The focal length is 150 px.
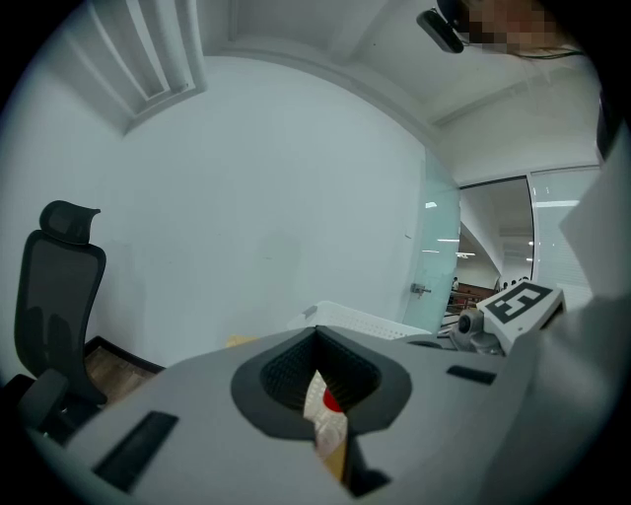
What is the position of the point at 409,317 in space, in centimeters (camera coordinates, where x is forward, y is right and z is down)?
(108.5, 80.0, 54.6)

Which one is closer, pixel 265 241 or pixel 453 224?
pixel 265 241

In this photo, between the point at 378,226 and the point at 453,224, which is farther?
the point at 453,224

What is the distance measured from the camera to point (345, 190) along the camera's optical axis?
36.30 inches

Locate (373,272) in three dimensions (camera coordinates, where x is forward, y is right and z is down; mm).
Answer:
(1041, 422, 145)

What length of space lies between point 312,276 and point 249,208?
523mm

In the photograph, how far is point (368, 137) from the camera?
37.87 inches

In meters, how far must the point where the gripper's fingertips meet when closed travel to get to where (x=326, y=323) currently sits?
0.400

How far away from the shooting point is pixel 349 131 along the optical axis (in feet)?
2.970

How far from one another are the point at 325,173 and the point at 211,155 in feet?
2.243

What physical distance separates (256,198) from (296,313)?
70.1 cm

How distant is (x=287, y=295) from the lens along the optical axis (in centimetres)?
84.1

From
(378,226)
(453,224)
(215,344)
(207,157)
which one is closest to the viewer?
(207,157)

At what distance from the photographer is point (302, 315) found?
1.045 ft

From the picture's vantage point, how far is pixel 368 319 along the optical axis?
17.24 inches

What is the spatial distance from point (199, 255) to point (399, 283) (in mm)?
1434

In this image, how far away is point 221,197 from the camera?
687 mm

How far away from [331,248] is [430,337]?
795 mm

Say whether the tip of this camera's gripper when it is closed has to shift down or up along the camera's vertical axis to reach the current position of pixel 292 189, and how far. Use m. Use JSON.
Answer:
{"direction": "up", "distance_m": 0.416}

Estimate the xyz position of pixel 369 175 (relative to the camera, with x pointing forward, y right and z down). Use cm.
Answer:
(97.9, 39.3, -56.9)

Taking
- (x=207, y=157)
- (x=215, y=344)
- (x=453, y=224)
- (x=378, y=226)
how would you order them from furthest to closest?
1. (x=453, y=224)
2. (x=378, y=226)
3. (x=215, y=344)
4. (x=207, y=157)

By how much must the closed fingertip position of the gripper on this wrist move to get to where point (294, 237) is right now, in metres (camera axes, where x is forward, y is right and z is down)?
(0.723, -0.127, -0.143)

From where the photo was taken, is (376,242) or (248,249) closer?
(248,249)

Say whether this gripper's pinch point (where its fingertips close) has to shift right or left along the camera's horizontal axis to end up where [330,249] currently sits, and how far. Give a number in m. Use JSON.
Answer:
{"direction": "right", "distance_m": 0.087}

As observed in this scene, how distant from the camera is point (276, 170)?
0.770m

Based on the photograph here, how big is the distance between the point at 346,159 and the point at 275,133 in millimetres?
491

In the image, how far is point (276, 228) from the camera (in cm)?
79.7
